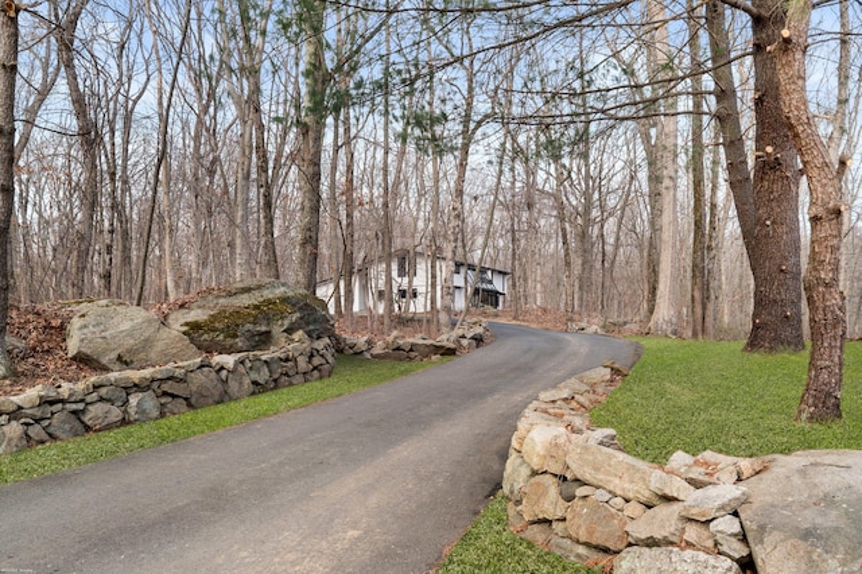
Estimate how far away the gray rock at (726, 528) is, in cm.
277.7
